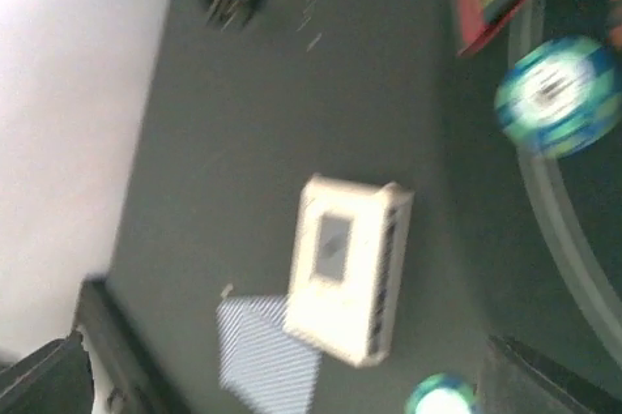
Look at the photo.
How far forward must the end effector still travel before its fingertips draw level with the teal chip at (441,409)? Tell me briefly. 0.100 m more.
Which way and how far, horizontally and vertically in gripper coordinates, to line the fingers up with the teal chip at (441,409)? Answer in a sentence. It's 0.077 m to the right and 0.129 m down.
